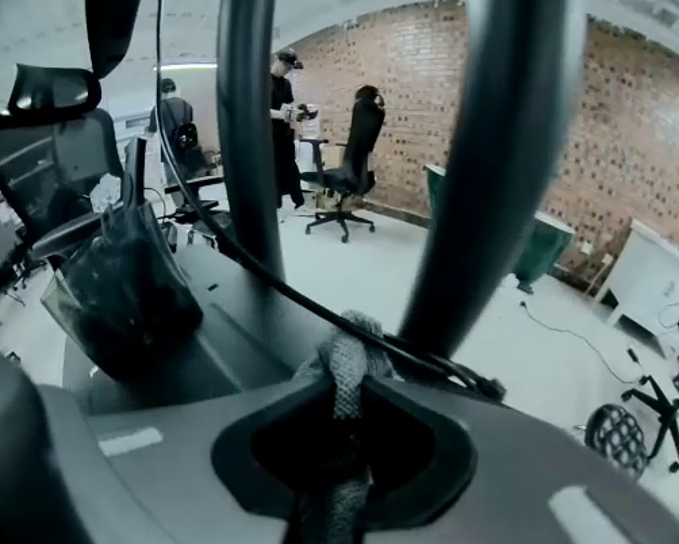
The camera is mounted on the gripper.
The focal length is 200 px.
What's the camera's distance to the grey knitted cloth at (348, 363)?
About 97 millimetres.
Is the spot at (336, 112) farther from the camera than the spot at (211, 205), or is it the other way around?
The spot at (336, 112).
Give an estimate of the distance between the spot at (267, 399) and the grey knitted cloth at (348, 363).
About 42 millimetres.
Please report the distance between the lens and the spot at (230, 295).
About 189 millimetres.
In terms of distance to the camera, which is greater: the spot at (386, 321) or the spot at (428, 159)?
The spot at (428, 159).
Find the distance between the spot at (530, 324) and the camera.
About 935 millimetres.
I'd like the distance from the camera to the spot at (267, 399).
About 74 millimetres.
